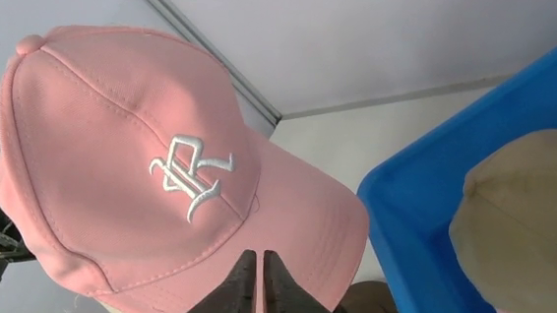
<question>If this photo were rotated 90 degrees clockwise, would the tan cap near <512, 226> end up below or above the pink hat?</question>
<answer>Below.</answer>
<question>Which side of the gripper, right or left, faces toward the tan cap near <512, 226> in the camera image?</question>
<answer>Right.</answer>
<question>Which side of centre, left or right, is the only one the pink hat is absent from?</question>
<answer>Right.</answer>
